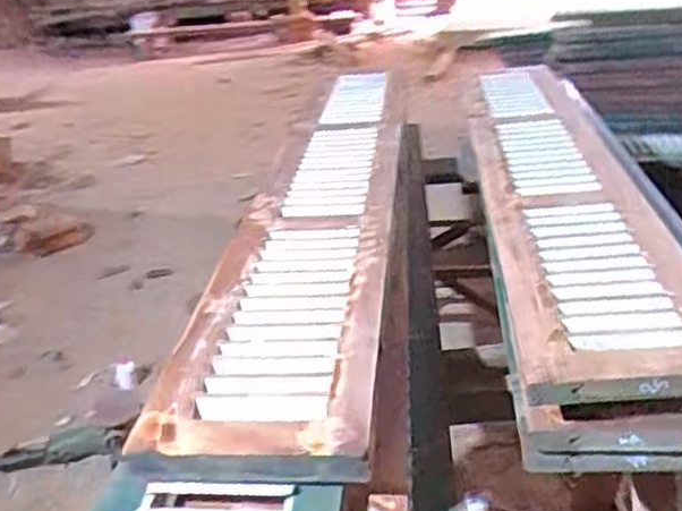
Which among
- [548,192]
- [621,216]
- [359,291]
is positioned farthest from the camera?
[548,192]

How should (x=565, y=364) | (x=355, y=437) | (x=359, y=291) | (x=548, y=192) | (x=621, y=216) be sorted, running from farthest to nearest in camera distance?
(x=548, y=192) → (x=621, y=216) → (x=359, y=291) → (x=565, y=364) → (x=355, y=437)

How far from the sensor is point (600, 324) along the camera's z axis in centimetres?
100.1

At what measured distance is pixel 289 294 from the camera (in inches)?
44.70

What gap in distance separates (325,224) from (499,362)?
395 mm

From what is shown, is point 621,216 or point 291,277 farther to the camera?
point 621,216

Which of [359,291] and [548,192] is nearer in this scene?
[359,291]

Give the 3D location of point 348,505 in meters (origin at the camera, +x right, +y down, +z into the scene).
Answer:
(0.009, 0.287, 0.842)

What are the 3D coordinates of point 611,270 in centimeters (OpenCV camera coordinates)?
(42.2, 2.3, 113.3)

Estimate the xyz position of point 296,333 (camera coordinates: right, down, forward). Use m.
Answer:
(-0.063, 0.110, 1.035)

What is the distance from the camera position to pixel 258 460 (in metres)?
0.811

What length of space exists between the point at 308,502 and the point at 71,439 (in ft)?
4.607

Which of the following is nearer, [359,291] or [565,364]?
[565,364]

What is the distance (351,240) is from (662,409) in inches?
22.65

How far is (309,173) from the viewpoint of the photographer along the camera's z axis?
1735 millimetres

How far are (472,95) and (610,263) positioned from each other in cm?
112.6

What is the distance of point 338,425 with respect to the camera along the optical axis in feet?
2.778

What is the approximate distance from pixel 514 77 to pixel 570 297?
71.81 inches

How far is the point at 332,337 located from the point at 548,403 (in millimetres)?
300

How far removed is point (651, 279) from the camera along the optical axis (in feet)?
3.597

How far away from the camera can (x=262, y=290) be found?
112.8cm

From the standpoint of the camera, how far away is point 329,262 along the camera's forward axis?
123.1cm

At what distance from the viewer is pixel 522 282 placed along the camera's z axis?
3.977 ft
